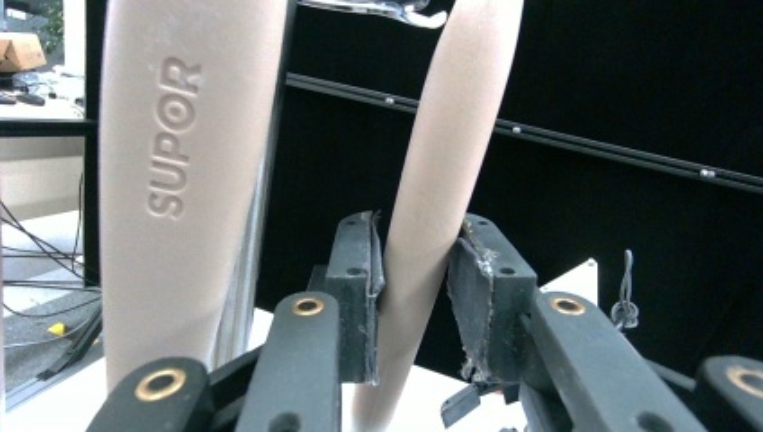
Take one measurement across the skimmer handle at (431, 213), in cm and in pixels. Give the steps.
Real size ~ 1.6 cm
Edges: (396, 203), (461, 222)
Apparent size = sqrt((461 - 396)**2 + (222 - 203)**2) = 68 px
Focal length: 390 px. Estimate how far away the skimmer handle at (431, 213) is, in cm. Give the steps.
Distance from the camera = focal length * real size / apparent size = 390 * 1.6 / 68 = 9.2 cm
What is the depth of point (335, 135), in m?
1.23
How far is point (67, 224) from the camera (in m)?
1.58
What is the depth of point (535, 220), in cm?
115.1
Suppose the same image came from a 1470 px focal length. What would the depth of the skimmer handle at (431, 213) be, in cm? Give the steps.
Distance from the camera = focal length * real size / apparent size = 1470 * 1.6 / 68 = 34.6 cm
